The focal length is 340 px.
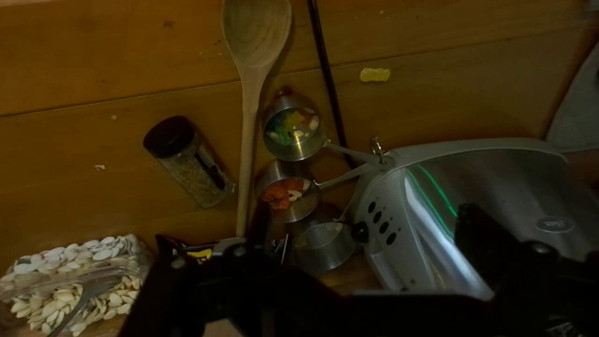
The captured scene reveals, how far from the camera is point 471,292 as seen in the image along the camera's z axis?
0.299 meters

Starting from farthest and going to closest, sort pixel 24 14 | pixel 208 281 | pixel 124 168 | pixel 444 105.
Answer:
pixel 444 105
pixel 124 168
pixel 24 14
pixel 208 281

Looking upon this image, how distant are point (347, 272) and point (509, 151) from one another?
26.0cm

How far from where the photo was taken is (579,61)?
37.6 cm

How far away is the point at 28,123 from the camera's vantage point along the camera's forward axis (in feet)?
0.978

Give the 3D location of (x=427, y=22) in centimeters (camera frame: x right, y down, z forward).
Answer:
(11.4, -13.5, 31.3)

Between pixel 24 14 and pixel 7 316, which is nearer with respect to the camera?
pixel 24 14

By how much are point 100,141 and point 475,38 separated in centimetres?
37.0

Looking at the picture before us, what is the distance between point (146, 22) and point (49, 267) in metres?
0.285

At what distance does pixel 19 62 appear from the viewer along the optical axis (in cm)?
26.6

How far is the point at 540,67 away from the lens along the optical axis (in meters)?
0.371

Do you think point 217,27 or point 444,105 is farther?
point 444,105

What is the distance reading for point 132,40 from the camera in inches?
10.73

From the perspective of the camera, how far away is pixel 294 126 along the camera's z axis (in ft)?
1.105

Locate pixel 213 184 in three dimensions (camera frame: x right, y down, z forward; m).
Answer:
(-0.086, 0.014, 0.335)

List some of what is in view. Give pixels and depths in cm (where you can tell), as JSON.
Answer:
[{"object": "small clear jar", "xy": [194, 166]}, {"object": "toaster", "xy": [495, 186], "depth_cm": 35.1}, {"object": "wooden spoon", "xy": [250, 108], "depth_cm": 31.6}, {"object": "measuring cups", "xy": [322, 246], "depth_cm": 43.7}]

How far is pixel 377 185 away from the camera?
374 millimetres

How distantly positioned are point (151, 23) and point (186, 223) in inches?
9.09
